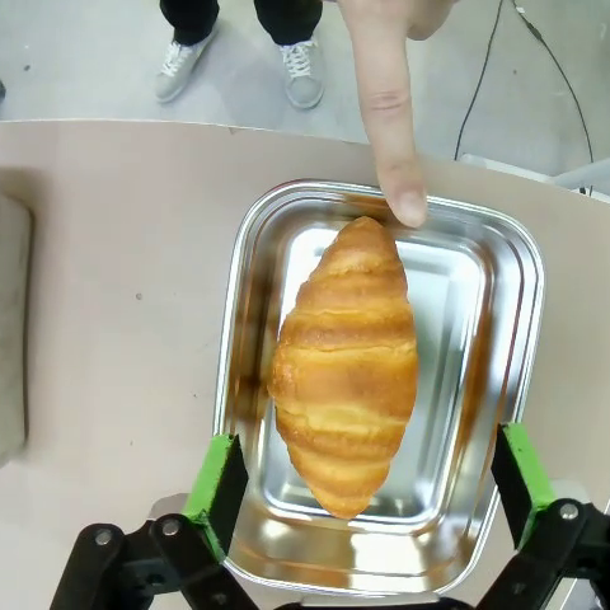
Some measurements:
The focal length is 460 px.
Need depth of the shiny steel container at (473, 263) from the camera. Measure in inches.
8.9 inches

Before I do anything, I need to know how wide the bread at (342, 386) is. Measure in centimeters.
6.3 centimeters

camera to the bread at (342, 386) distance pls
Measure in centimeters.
18.7 centimeters

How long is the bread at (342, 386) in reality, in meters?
0.126 meters

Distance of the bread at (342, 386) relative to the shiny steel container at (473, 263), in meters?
0.095 meters

